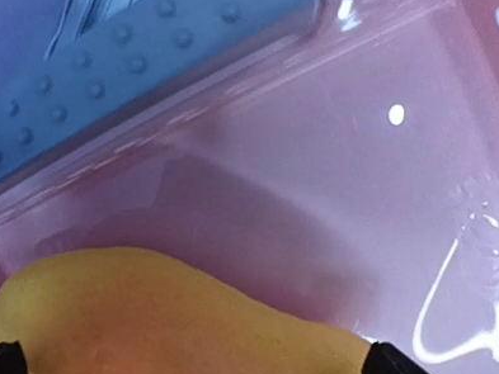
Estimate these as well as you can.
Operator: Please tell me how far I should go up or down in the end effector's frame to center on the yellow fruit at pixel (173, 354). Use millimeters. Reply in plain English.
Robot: Shift 3 millimetres up to line up.
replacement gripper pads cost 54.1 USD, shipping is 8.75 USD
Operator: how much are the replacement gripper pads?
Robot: 54.1 USD
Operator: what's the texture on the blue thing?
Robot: rows of raised round bumps
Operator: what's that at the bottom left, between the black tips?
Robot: It's a smooth yellow-orange object that looks like a fruit.
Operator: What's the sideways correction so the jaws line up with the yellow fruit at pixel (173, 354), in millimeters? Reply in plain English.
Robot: I'd say 5 millimetres to the left.
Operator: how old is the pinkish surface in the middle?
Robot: Can't tell its age from a photo.
